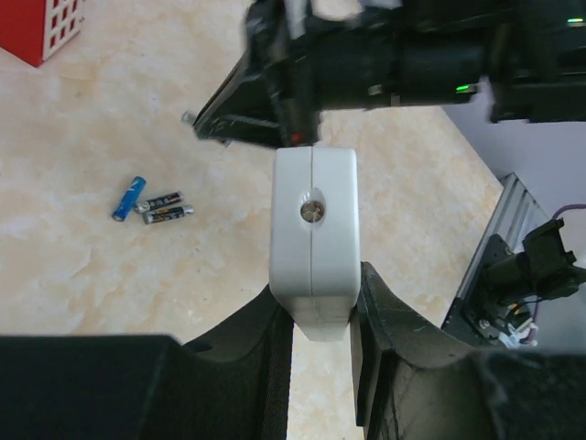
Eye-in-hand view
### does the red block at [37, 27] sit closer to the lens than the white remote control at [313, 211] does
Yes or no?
no

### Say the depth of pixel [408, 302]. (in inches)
18.8 inches

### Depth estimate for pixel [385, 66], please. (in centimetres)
23.7 centimetres

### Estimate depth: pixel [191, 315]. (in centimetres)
34.0 centimetres

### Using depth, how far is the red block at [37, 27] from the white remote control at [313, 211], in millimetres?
343 millimetres

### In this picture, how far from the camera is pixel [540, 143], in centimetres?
71.7 centimetres

